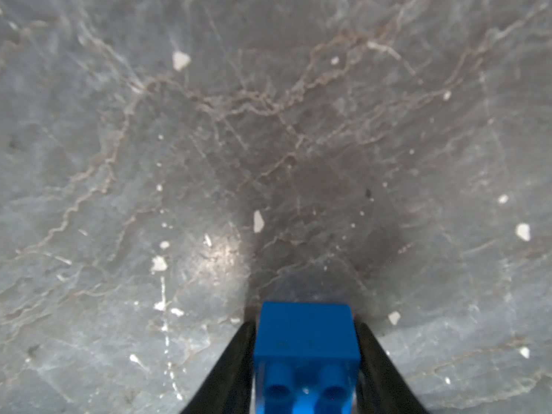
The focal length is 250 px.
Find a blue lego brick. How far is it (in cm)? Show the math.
Pixel: (307, 351)
Endpoints: (253, 358), (360, 358)
Span in the image = 360 − 253 = 107 px
Physical span ≈ 3.1 cm
Distance from the camera = focal length × physical span ÷ span in the image = 250 × 3.1 ÷ 107 = 7.2 cm
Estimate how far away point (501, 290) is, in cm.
9.0
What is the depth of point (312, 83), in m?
0.06
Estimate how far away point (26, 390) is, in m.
0.11
